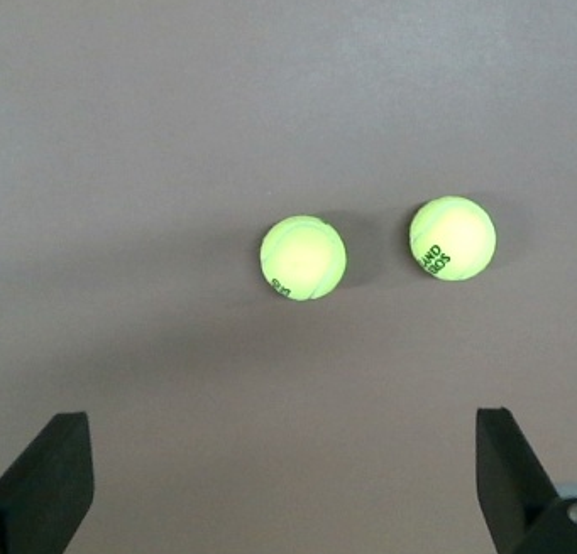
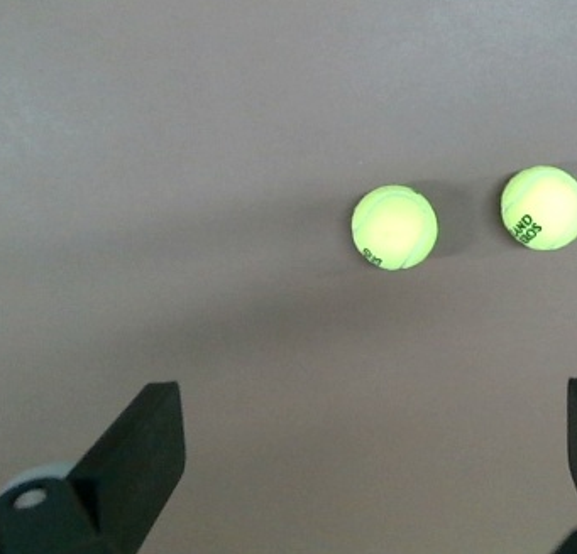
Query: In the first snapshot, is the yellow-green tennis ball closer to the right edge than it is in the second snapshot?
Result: no
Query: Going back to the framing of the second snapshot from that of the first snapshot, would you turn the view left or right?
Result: left
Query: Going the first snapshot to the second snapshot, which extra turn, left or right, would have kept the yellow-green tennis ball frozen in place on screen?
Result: right
